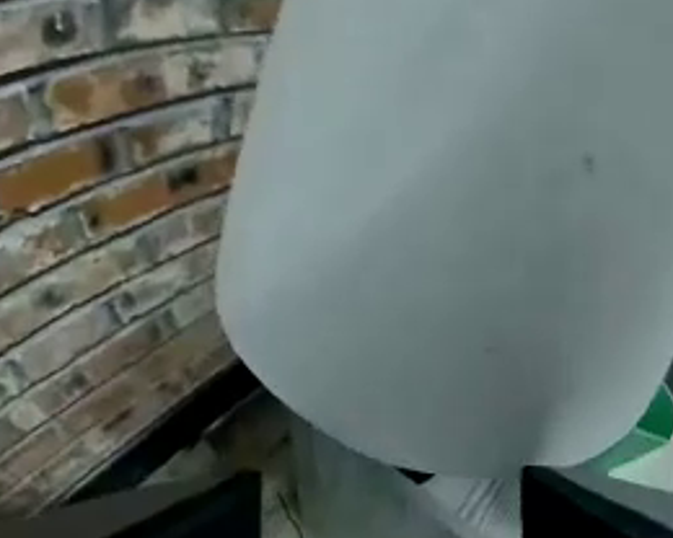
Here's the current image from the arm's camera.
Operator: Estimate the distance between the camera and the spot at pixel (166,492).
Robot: 75 mm.
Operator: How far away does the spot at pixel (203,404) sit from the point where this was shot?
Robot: 629 mm.
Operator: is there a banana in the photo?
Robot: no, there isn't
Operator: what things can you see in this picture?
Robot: a large pale rounded object, a brick-patterned wall, dark gripper fingers, a bit of green
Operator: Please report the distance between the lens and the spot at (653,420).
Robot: 247 mm.
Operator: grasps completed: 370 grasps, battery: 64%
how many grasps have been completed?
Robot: 370 grasps have been completed.
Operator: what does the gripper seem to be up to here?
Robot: it seems to be reaching toward or handling a big smooth white object next to a brick-patterned surface.
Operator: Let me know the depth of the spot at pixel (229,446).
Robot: 643 mm.
